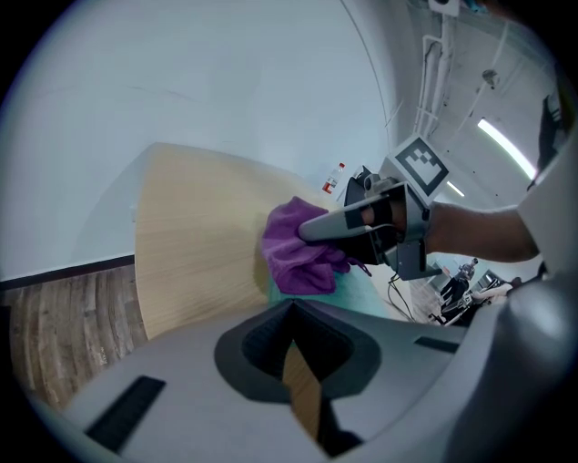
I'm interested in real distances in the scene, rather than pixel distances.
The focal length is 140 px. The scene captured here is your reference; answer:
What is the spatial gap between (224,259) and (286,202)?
306 mm

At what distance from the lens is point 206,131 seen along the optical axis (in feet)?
1.729

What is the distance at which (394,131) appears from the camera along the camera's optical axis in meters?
1.969

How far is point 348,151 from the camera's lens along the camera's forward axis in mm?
1472

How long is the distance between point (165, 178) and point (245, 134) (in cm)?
61.7

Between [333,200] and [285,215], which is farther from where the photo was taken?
[333,200]

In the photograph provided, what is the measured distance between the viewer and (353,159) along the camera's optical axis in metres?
1.684

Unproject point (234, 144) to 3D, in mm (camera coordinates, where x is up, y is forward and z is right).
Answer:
(492, 672, -308)

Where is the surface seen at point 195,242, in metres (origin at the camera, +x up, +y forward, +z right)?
(-0.015, 0.158, -0.121)

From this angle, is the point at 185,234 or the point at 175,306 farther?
the point at 185,234

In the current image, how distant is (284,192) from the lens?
1.682 feet

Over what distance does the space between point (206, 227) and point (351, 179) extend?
126.1 centimetres

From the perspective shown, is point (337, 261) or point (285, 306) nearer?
point (285, 306)

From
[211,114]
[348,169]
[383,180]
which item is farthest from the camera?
[348,169]

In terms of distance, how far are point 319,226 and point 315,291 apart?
0.237 feet

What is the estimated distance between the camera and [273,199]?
408 mm

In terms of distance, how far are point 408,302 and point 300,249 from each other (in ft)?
1.267

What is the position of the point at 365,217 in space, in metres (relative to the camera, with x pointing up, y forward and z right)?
(0.015, 0.135, 0.081)

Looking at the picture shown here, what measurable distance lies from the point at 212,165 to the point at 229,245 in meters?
0.393

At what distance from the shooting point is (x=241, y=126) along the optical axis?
623mm

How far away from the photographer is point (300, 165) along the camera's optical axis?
1.142 metres

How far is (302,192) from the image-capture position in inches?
25.76

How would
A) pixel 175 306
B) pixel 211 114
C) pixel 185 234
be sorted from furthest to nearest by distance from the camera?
pixel 211 114 → pixel 185 234 → pixel 175 306
